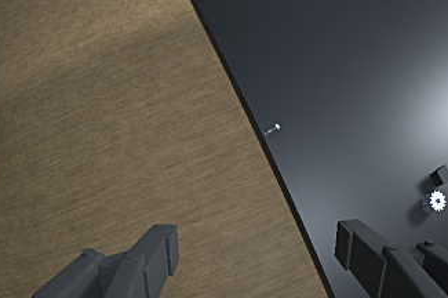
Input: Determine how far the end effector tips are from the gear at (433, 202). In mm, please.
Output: 311mm
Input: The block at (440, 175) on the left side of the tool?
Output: nope
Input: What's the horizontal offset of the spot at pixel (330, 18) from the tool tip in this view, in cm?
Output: right by 14.6cm
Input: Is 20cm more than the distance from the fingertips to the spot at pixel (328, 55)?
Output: nope
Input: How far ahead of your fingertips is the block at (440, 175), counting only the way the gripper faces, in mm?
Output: 207mm
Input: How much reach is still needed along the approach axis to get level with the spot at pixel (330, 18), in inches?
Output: 13.4in
